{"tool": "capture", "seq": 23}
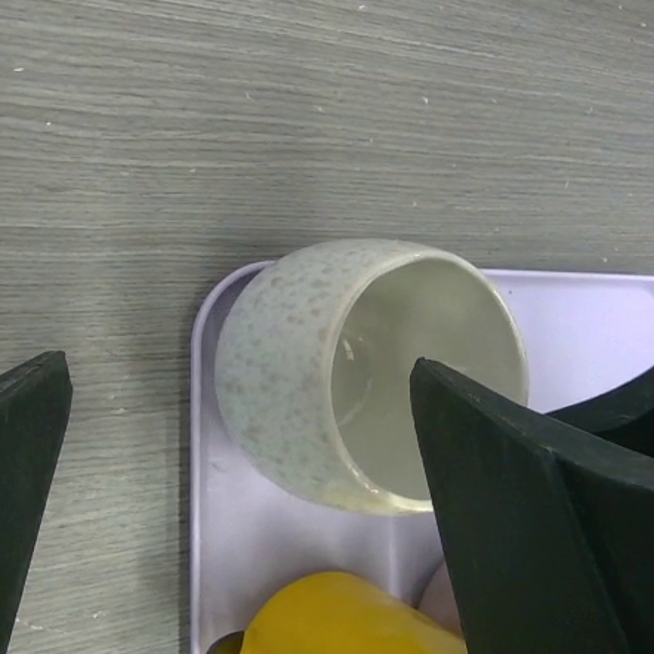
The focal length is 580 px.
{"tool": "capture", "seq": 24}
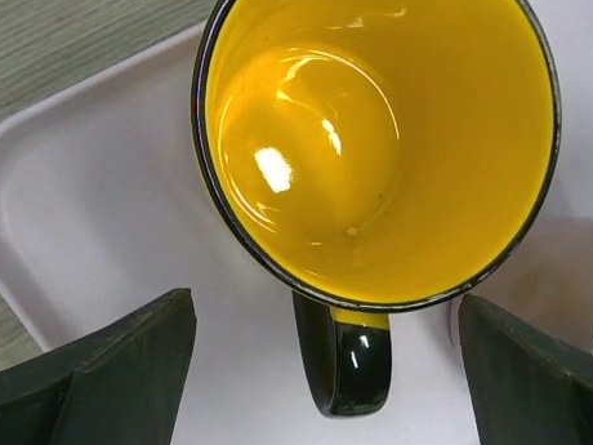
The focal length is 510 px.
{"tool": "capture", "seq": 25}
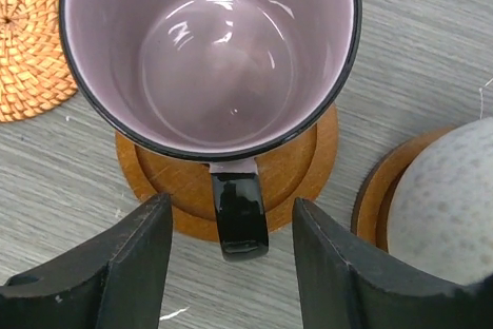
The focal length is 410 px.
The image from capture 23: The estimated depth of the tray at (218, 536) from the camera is 24 centimetres.
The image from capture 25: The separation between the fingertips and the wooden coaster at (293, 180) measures 6 centimetres.
